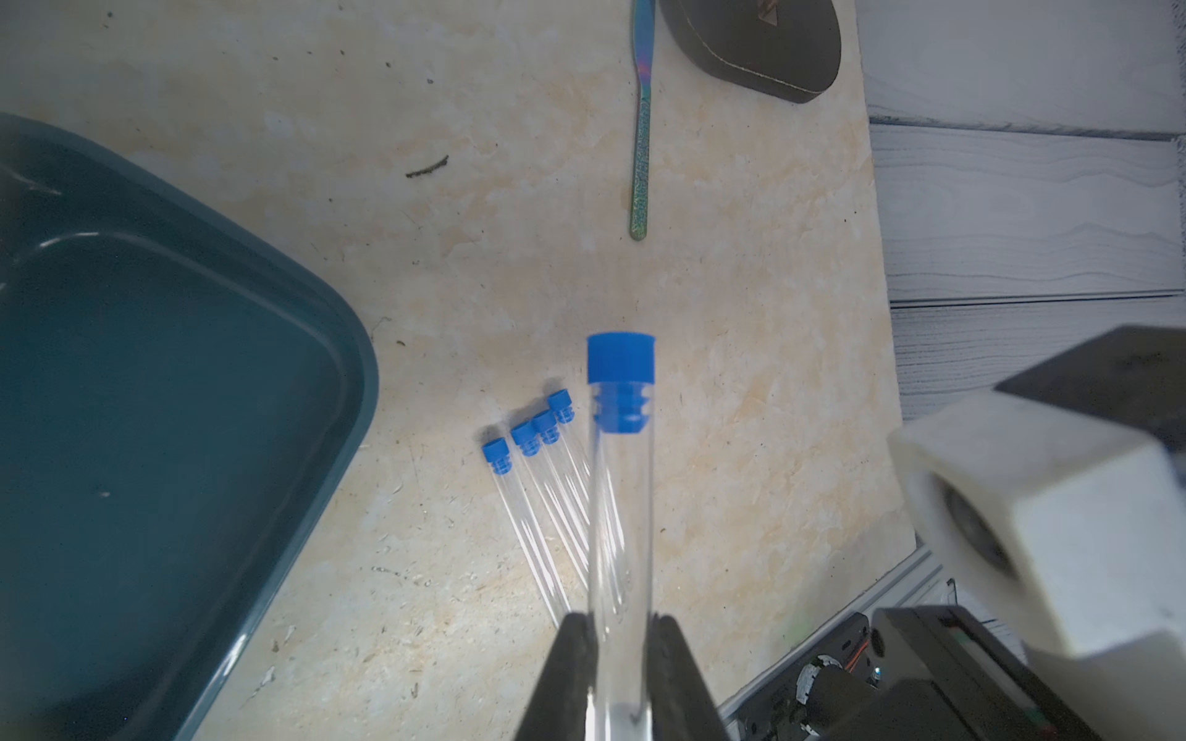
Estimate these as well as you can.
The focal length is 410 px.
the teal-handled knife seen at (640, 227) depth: 33.0 centimetres
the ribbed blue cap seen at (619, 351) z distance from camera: 7.9 centimetres
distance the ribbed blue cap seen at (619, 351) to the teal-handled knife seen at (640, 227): 27.7 centimetres
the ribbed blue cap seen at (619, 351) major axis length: 1.3 centimetres
